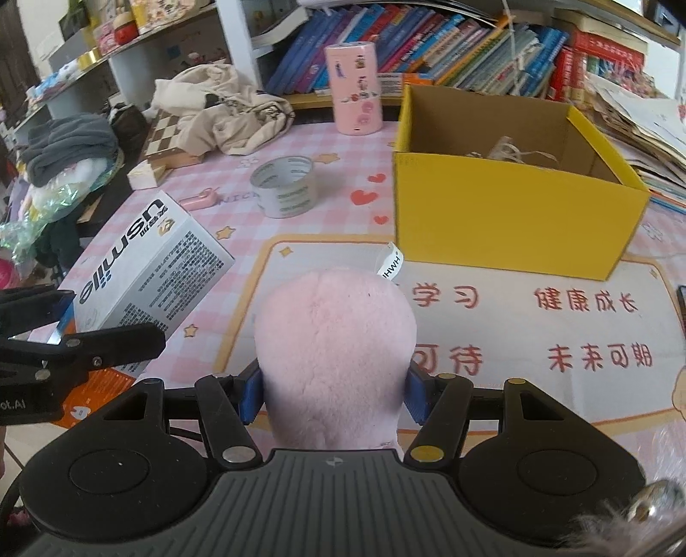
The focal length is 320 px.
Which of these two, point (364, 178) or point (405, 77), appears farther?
point (405, 77)

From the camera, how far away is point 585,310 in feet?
0.781

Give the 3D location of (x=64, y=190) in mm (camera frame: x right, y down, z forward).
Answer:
(-484, -174, 411)

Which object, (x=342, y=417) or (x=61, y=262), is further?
(x=61, y=262)

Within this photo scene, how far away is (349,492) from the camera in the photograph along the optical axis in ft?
0.146

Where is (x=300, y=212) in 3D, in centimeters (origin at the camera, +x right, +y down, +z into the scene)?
(-3.7, -8.9, 38.2)

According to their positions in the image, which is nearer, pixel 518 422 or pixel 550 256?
pixel 518 422

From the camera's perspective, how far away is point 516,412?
0.065m

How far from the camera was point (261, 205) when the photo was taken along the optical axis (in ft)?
1.247

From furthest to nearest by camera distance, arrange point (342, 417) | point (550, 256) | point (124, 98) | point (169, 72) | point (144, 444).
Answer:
point (169, 72) > point (124, 98) > point (550, 256) > point (342, 417) > point (144, 444)

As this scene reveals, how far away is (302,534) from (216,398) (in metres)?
0.054

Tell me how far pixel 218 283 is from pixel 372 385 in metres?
0.260

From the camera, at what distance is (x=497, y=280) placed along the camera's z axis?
0.279 metres

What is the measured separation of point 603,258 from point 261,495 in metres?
0.342

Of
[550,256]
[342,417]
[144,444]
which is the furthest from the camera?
[550,256]

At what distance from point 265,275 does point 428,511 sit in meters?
0.301

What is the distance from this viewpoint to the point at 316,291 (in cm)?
12.1

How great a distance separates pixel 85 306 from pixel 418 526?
0.175 metres

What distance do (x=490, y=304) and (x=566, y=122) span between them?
29.9cm

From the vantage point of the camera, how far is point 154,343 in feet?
0.410

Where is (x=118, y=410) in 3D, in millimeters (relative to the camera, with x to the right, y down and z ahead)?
(-54, 32, 64)

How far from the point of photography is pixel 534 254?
257 millimetres

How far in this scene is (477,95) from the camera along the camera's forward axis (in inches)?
12.96
